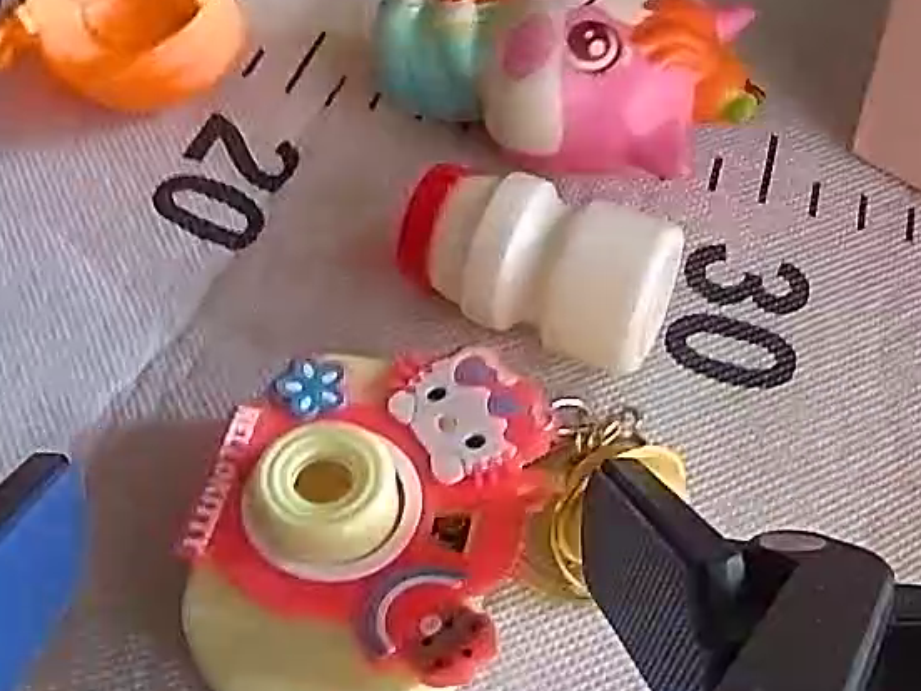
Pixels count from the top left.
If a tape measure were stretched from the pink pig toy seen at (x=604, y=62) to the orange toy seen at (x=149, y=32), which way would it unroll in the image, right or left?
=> left
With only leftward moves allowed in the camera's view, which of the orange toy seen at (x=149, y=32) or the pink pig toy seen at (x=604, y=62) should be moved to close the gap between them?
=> the pink pig toy
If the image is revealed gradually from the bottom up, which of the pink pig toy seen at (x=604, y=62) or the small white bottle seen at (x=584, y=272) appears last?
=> the pink pig toy
